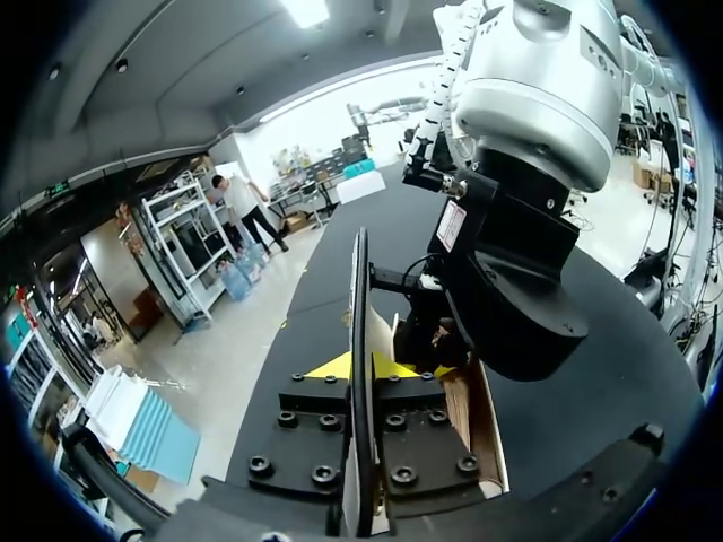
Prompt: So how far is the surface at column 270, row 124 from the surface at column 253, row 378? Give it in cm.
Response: Close to 588.0 cm.

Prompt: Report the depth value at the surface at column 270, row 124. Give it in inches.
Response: The camera is 197.2 in from the surface at column 270, row 124.

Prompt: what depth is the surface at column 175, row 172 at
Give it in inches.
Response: About 139.0 in.

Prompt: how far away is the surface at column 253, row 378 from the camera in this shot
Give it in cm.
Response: The camera is 157.9 cm from the surface at column 253, row 378.

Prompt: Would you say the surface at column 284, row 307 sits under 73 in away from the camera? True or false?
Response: false

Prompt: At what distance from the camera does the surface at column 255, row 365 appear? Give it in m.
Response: 1.725 m or so.

